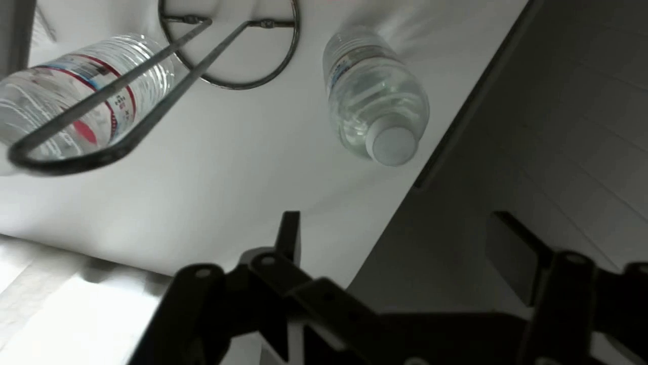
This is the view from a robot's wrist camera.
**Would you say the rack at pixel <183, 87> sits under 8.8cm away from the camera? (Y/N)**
N.

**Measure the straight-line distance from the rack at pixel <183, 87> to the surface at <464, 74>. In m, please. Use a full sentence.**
A string stretched from the rack at pixel <183, 87> to the surface at <464, 74> would measure 0.306m.

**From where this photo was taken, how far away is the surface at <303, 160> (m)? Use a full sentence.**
The distance from the camera to the surface at <303, 160> is 0.428m.

